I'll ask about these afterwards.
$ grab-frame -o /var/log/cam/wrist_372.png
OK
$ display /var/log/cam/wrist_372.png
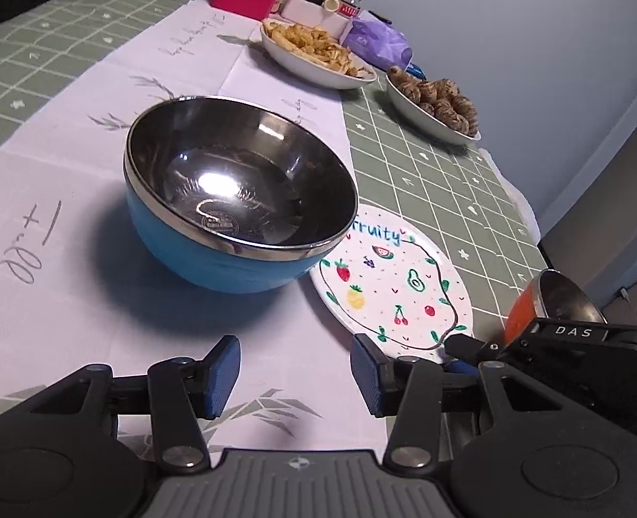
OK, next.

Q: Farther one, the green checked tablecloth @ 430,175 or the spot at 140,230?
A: the green checked tablecloth @ 430,175
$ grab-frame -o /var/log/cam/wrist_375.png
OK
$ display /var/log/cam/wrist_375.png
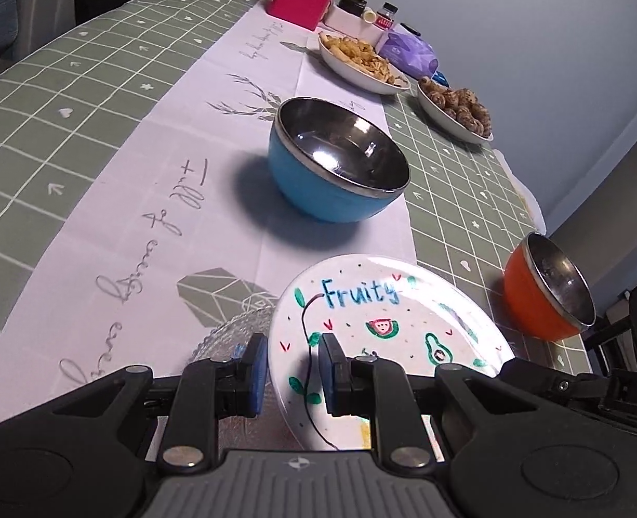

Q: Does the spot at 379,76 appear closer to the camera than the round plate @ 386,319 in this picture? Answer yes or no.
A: no
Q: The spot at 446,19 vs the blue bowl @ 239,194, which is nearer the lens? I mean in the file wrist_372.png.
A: the blue bowl @ 239,194
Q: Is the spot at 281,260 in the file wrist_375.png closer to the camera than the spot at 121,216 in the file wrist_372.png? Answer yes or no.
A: no
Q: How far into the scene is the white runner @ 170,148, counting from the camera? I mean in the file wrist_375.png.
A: 31.9 centimeters
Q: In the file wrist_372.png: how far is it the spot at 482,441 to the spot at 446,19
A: 108.8 centimeters
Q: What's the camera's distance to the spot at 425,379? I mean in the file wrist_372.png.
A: 9.3 centimeters
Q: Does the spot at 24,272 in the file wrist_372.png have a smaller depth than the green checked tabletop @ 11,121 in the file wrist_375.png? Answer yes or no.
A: yes
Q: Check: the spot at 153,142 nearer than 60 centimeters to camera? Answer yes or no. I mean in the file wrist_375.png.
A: yes
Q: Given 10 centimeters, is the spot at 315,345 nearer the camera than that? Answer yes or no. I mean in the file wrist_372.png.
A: no
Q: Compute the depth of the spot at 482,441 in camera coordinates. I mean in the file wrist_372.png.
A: 6.2 centimeters
